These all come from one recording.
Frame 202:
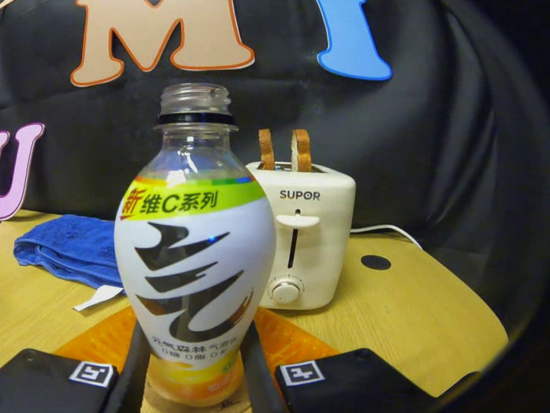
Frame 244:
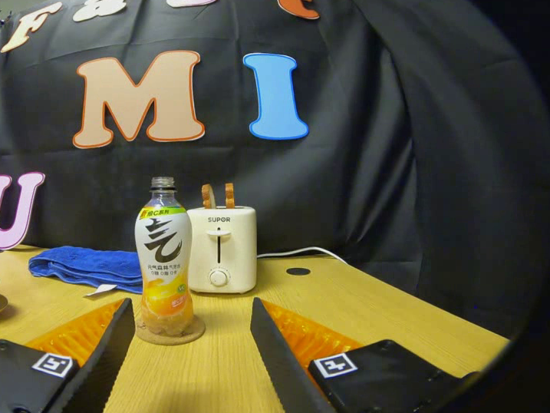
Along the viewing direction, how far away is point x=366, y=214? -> 705 millimetres
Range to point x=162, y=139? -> 660 millimetres
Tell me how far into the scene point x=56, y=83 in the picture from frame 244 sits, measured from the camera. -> 497 millimetres
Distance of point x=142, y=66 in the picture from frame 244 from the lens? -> 623 millimetres
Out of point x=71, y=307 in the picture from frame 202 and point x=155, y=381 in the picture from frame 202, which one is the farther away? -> point x=71, y=307 in the picture from frame 202
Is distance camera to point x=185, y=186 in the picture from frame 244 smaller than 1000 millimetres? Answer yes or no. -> yes
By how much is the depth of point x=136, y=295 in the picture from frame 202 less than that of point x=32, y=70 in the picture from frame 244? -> 376 millimetres
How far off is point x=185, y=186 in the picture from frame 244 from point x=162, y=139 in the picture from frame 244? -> 185 millimetres
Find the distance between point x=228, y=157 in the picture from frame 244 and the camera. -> 675 millimetres
